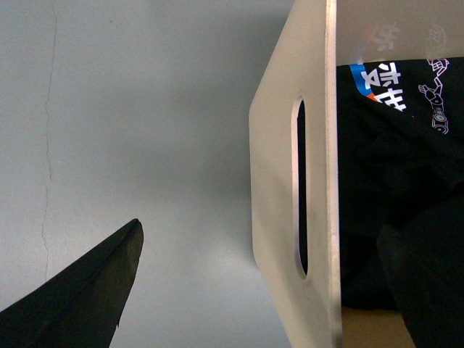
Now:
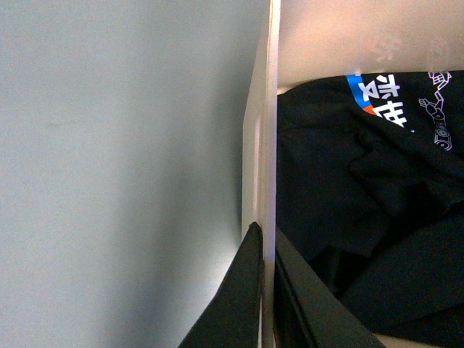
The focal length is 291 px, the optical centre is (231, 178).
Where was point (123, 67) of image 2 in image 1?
[87, 20]
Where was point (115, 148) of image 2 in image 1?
[80, 117]
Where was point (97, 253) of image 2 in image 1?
[61, 239]
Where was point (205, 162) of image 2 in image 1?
[186, 134]
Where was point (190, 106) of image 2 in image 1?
[168, 68]
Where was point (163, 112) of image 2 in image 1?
[136, 75]
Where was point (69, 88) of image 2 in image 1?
[19, 43]
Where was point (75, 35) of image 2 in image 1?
out of view
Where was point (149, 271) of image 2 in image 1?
hidden
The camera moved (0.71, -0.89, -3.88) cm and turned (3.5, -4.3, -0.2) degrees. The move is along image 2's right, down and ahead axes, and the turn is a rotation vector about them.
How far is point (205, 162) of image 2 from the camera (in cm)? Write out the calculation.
Match in image 1: (186, 134)
Lens distortion: small
Without the rotation = (186, 134) rotated by (-3.5, 4.3, 0.2) degrees = (209, 152)
Disparity in y = 152 - 162 = -10 px
Pixels from centre = 152 - 178 = -26 px
Depth = (focal length * move down - pixels from centre * move ahead) / disparity = (291 * (-0.89) - (-26) * (-3.88)) / (-10) = (-258.99 - 100.88) / (-10) = -359.87 / (-10) = 36.0 cm
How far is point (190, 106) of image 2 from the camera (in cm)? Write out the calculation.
Match in image 1: (168, 68)
Lens distortion: small
Without the rotation = (168, 68) rotated by (-3.5, 4.3, 0.2) degrees = (192, 89)
Disparity in y = 89 - 106 = -17 px
Pixels from centre = 89 - 178 = -89 px
Depth = (focal length * move down - pixels from centre * move ahead) / disparity = (291 * (-0.89) - (-89) * (-3.88)) / (-17) = (-258.99 - 345.32) / (-17) = -604.31 / (-17) = 35.5 cm
